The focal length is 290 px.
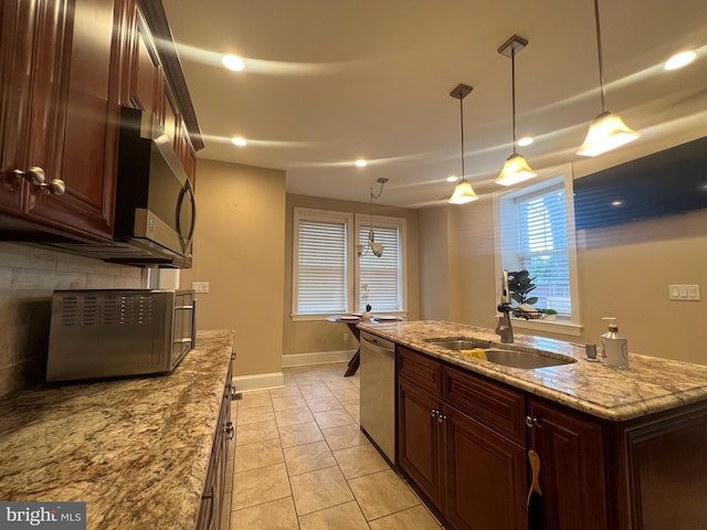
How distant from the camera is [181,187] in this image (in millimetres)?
1346

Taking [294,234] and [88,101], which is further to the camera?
[294,234]

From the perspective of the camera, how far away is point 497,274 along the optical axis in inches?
163

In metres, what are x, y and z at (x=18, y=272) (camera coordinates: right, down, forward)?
(-1.17, 0.03, 1.00)

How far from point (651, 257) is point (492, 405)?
2.50m

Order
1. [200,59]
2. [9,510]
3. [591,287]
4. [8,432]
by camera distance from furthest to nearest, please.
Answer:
[591,287] → [200,59] → [8,432] → [9,510]

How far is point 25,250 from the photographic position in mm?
1037

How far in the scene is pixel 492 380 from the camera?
1.23 meters

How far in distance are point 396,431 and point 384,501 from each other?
38 cm

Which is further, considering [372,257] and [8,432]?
[372,257]

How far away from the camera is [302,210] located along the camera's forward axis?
4625mm

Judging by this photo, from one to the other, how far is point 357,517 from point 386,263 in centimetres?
398

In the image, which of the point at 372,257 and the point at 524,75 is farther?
the point at 372,257

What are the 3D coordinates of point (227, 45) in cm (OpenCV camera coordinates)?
(-76, -131, 172)

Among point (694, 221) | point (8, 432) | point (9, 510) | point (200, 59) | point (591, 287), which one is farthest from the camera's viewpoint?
point (591, 287)

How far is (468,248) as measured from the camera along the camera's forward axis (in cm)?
463

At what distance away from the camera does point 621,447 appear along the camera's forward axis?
0.85m

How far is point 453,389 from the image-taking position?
144 centimetres

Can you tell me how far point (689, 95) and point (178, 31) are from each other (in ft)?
11.6

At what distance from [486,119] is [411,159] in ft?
3.20

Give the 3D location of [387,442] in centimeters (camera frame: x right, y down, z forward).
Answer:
(24, 126, 205)

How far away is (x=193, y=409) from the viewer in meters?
0.88

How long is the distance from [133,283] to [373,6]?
214 centimetres
